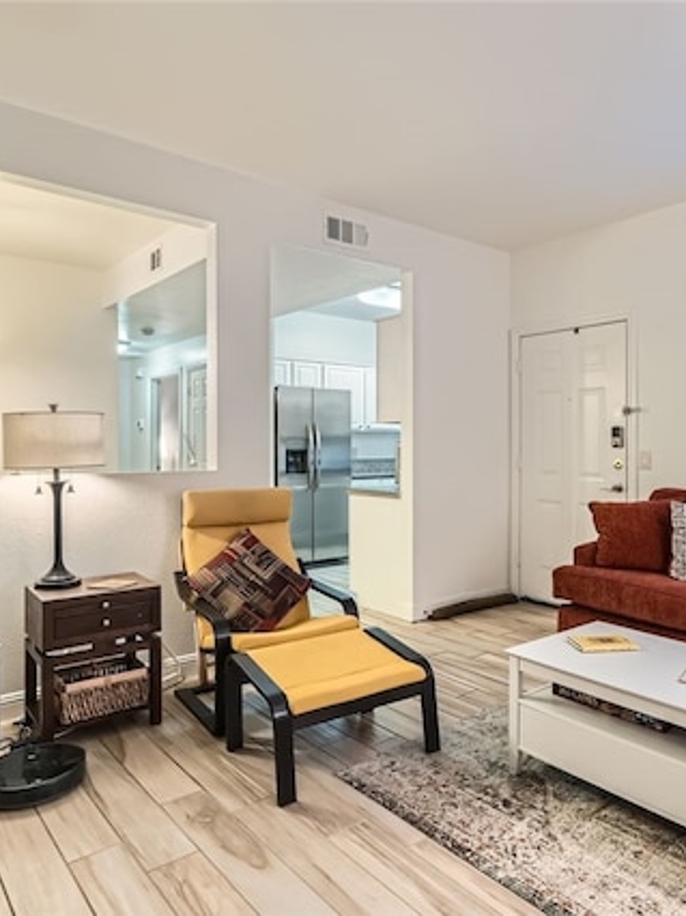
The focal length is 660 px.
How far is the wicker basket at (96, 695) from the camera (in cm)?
278.1
